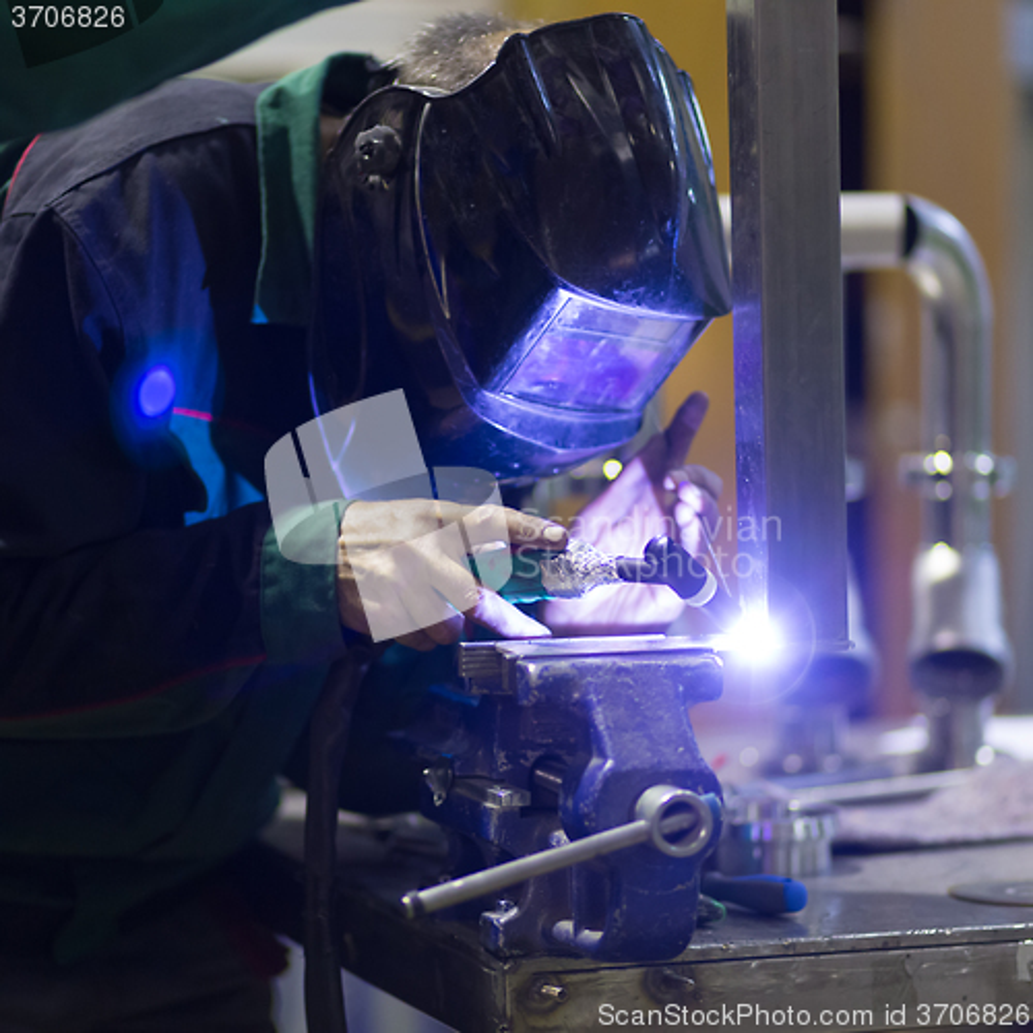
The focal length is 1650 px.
**Question:** Tell me if the metal workpiece at pixel (775,839) is farther away than the vise handle at pixel (649,823).
1. Yes
2. No
**Answer:** 1.

**Question:** From where this photo was taken, how far away is the welding helmet at pixel (521,251)?
1. 0.572 m
2. 0.150 m
3. 1.119 m
4. 0.293 m
**Answer:** 3.

**Question:** Q: distance between the vise handle at pixel (649,823) and the metal workpiece at pixel (775,839)?
1. 0.216 m
2. 0.097 m
3. 0.322 m
4. 0.144 m
**Answer:** 3.

